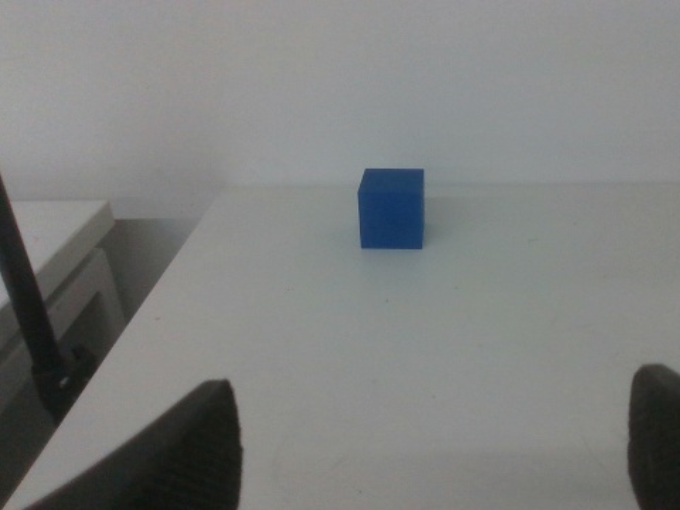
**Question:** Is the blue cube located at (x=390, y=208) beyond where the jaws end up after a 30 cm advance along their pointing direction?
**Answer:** Yes.

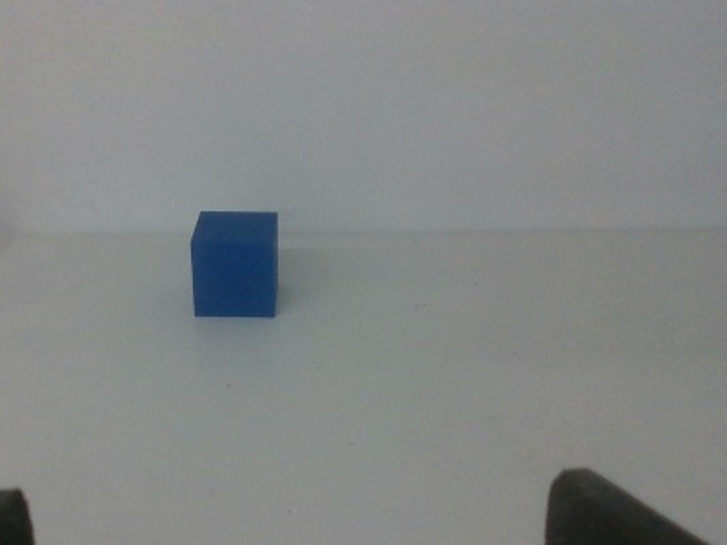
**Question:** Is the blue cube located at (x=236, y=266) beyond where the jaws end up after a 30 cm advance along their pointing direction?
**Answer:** Yes.

